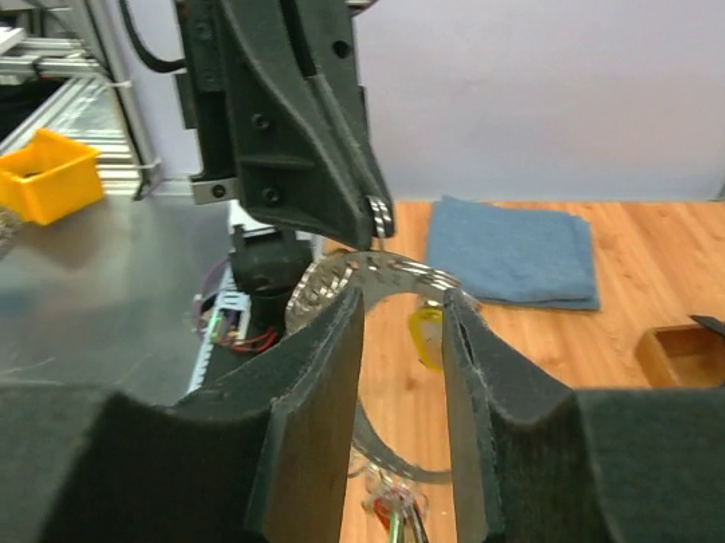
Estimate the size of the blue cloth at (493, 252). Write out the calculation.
Real size ≈ 23.5 cm
Edges: (427, 244), (592, 266)
Size in the image = sqrt((592 - 427)^2 + (266 - 244)^2) = 166 px
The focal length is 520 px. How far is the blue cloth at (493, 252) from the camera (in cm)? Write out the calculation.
Distance = focal length * real size / size in the image = 520 * 23.5 / 166 = 73.6 cm
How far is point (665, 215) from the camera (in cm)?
87.2
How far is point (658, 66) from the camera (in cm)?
80.0
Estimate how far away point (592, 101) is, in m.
0.83
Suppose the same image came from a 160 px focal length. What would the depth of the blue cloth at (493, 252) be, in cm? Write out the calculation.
Distance = focal length * real size / size in the image = 160 * 23.5 / 166 = 22.7 cm
